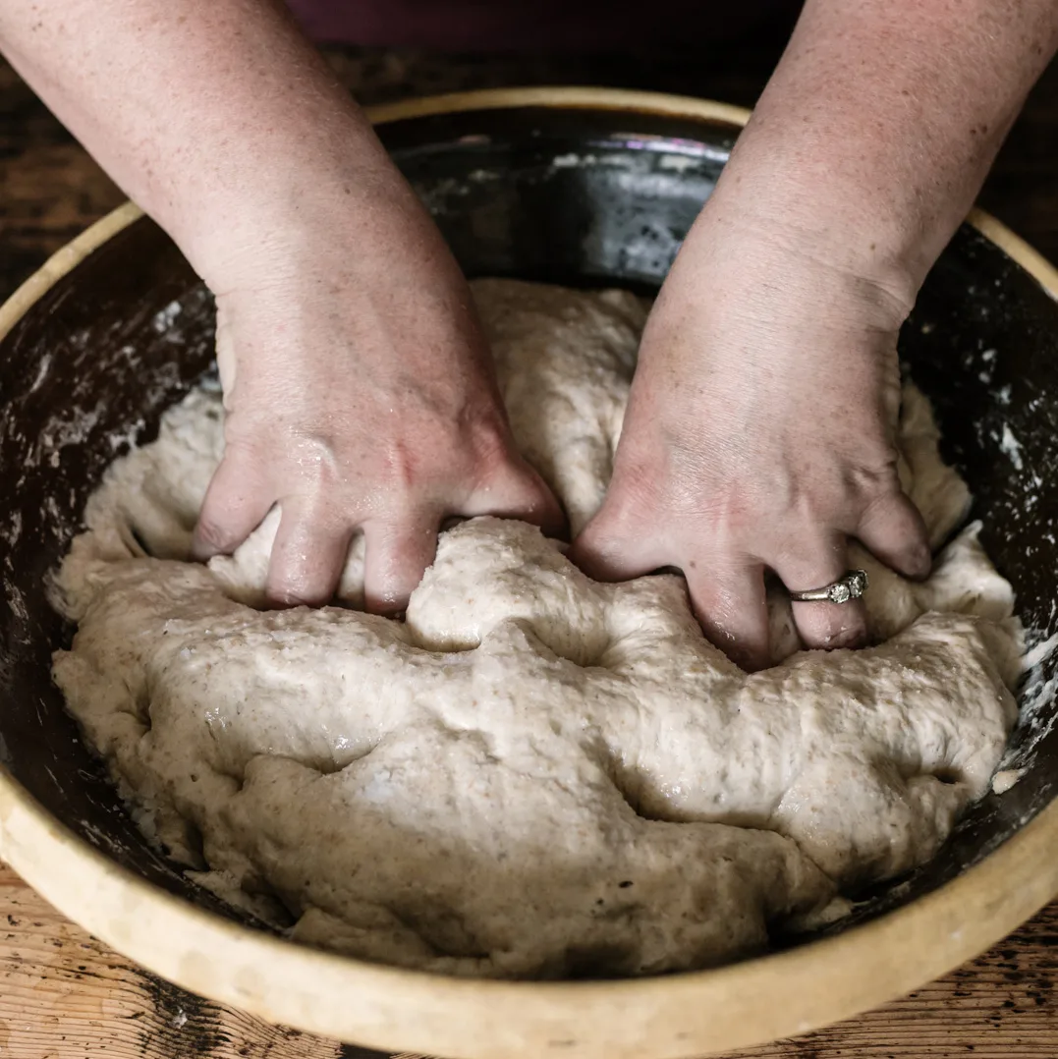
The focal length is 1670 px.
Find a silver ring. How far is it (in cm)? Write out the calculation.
Pixel: (836, 588)
Opposite edges: (794, 600), (866, 581)
Apparent span = √((866 − 794)² + (600 − 581)²) = 74 px
Physical span ≈ 2.4 cm
Depth = focal length × physical span ÷ apparent span = 1670 × 2.4 ÷ 74 = 54.2 cm
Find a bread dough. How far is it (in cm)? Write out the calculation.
Pixel: (529, 710)
Opposite edges: (54, 674), (1003, 741)
Apparent span = √((1003 − 54)² + (741 − 674)²) = 951 px
Physical span ≈ 27.9 cm
Depth = focal length × physical span ÷ apparent span = 1670 × 27.9 ÷ 951 = 49.0 cm
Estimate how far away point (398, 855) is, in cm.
45.9
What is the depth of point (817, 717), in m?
0.49
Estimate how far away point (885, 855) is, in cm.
47.5
